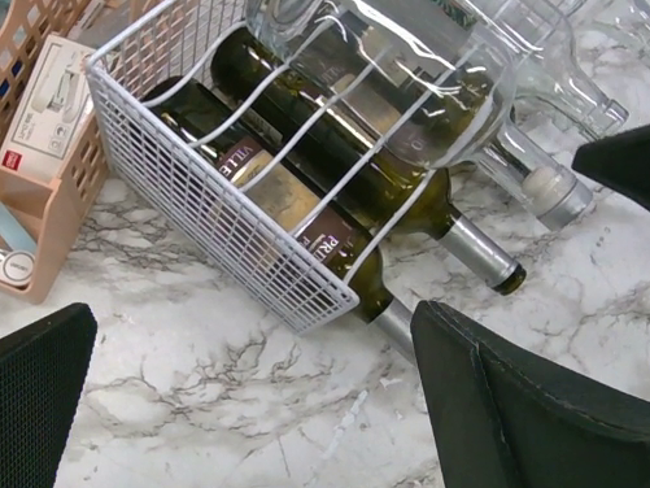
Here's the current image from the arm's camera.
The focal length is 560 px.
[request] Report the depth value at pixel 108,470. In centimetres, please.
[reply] I'd say 37.6 centimetres.
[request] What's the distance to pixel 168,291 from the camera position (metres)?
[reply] Approximately 0.422 metres.
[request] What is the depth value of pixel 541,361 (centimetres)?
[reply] I'd say 10.4 centimetres.
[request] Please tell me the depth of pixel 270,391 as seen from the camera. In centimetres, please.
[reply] Somewhere near 42.1 centimetres.
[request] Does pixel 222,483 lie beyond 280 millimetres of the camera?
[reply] yes
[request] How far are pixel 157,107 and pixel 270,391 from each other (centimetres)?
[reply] Best guess: 22.1 centimetres.
